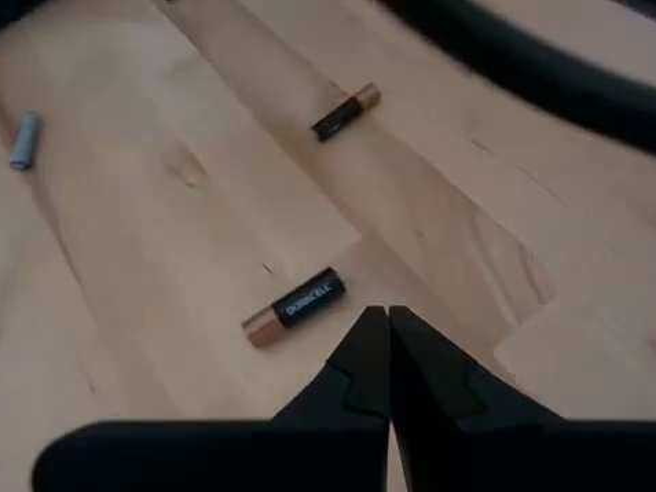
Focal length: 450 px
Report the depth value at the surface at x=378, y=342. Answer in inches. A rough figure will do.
Approx. 3 in.
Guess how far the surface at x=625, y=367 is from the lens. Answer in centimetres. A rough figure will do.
Approx. 17 cm.
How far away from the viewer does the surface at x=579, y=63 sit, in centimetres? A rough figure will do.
Approx. 23 cm.
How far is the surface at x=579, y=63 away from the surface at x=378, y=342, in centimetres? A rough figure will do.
Approx. 23 cm.
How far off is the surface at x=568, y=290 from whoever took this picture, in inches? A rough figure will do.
Approx. 7 in.
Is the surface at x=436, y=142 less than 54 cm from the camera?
Yes.
